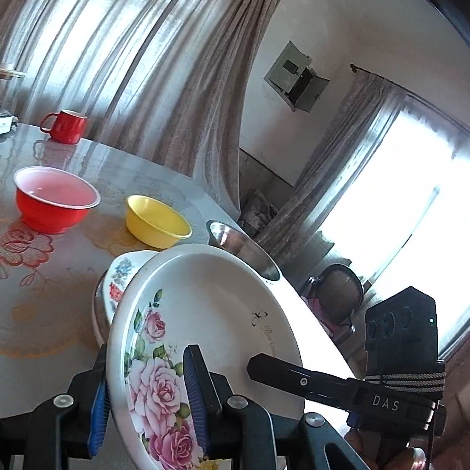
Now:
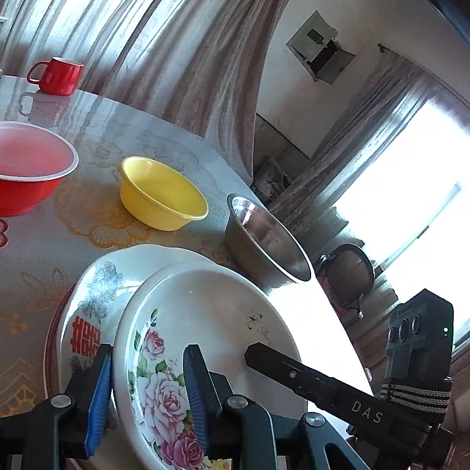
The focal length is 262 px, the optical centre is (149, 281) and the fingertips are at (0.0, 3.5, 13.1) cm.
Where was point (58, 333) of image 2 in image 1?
[96, 299]
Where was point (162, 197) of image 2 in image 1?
[158, 223]
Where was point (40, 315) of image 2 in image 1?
[83, 290]
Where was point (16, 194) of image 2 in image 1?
[59, 217]
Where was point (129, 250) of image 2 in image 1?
[138, 252]
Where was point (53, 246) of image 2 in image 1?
[85, 254]
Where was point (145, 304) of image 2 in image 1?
[150, 282]
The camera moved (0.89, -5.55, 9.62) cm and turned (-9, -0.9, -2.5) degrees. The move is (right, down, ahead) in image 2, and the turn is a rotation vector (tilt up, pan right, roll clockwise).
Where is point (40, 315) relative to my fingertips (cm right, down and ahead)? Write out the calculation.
Match in image 1: (83, 290)
Lens distortion: small
With the camera's turn undone = (83, 290) rotated by (9, 0.9, 2.5) degrees = (87, 246)
Disparity in y = 246 - 315 = -69 px
Pixels from centre = 246 - 281 = -35 px
Depth = (focal length * move down - pixels from centre * move ahead) / disparity = (262 * (-5.55) - (-35) * 9.62) / (-69) = (-1454.1 - (-336.7)) / (-69) = -1117.4 / (-69) = 16.2 cm
Right of the camera ≈ -7.1 cm
Down from the camera ≈ 2.2 cm
Offset = (right, down, depth) - fingertips = (-7.1, 2.2, 16.2) - (0.0, 3.5, 13.1) = (-7.1, -1.3, 3.1) cm
Would closing now pinch that exact spot? no
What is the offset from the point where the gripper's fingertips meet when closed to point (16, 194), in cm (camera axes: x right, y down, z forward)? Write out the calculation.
Match in image 1: (59, 217)
Lens distortion: too large to triangulate
Depth by eye ≈ 16.8 cm
Right of the camera ≈ -9.8 cm
Down from the camera ≈ -6.4 cm
Offset = (right, down, depth) - fingertips = (-9.8, -6.4, 16.8) - (0.0, 3.5, 13.1) = (-9.8, -9.9, 3.7) cm
Would closing now pinch that exact spot? no
